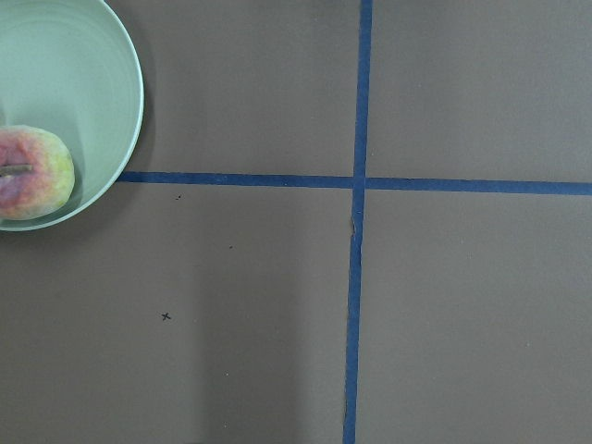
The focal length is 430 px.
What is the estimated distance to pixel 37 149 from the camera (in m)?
0.331

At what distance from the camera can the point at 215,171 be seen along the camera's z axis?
0.380 meters

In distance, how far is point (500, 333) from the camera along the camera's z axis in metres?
0.357

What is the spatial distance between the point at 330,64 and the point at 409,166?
11.2cm

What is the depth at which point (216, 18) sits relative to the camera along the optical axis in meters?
0.382

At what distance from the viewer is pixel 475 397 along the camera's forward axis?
0.358 m

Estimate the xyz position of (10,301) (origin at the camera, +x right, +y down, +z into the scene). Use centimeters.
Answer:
(-26.5, 7.5, 39.5)

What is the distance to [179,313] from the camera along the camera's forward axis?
381 millimetres

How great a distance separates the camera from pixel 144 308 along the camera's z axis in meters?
0.384

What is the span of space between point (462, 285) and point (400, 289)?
0.169ft

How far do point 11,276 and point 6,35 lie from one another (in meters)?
0.224

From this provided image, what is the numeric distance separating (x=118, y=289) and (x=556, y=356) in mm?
381

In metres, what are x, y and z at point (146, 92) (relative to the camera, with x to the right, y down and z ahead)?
(-0.136, -0.116, 0.387)

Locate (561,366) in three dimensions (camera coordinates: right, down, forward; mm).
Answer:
(219, 121, 353)

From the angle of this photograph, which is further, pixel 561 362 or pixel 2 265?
pixel 2 265

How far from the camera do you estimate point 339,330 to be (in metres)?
0.369

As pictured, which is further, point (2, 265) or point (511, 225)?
point (2, 265)

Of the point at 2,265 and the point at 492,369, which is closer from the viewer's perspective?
the point at 492,369

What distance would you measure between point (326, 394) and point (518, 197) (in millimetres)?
233

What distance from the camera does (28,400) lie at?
1.286ft

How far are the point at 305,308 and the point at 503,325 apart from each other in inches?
6.54
